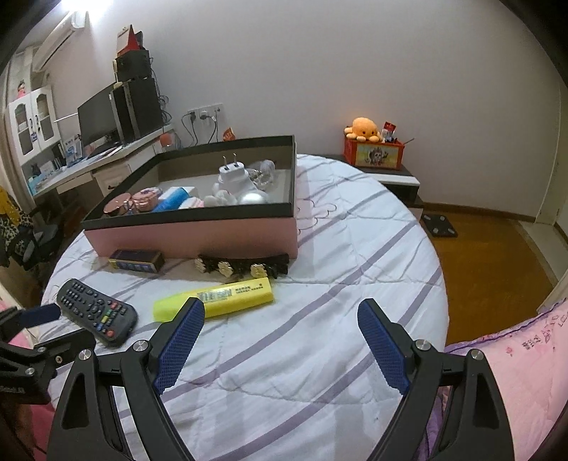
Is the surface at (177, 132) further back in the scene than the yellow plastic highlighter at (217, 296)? Yes.
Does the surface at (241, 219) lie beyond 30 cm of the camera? No.
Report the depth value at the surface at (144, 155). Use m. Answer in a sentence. The surface at (144, 155) lies at roughly 0.943 m from the camera.
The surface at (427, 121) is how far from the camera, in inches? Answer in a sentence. The z-distance from the camera to the surface at (427, 121) is 39.7 in.
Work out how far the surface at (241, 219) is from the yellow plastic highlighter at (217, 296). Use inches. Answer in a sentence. Measured in 3D, the distance from the surface at (241, 219) to the yellow plastic highlighter at (217, 296) is 2.6 in.
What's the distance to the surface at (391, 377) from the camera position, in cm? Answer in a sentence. From where the picture was taken, the surface at (391, 377) is about 6.6 cm away.
